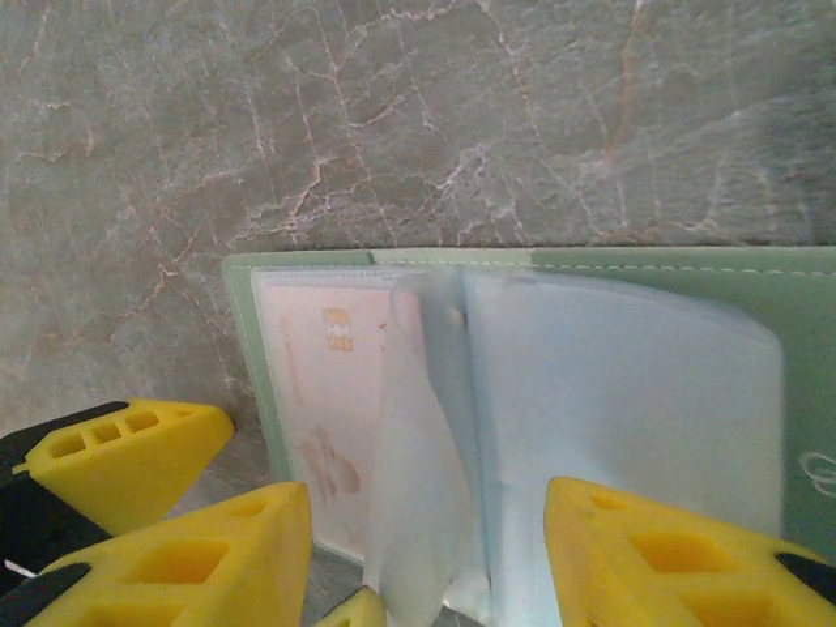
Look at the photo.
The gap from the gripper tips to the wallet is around 3.1 cm.
